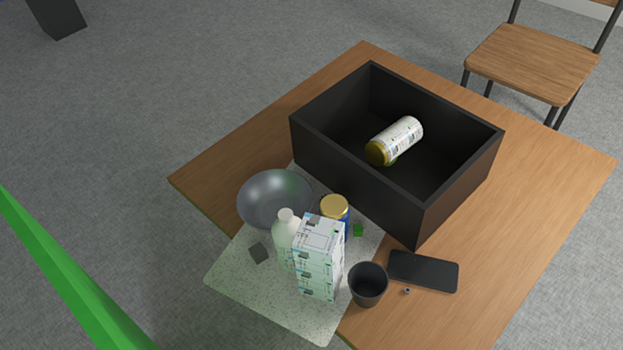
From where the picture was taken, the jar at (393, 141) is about 1027 mm away.
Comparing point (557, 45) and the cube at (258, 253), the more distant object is point (557, 45).
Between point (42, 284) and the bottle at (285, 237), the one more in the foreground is the bottle at (285, 237).
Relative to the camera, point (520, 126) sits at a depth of 1232 mm.
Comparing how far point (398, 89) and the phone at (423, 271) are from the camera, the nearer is the phone at (423, 271).
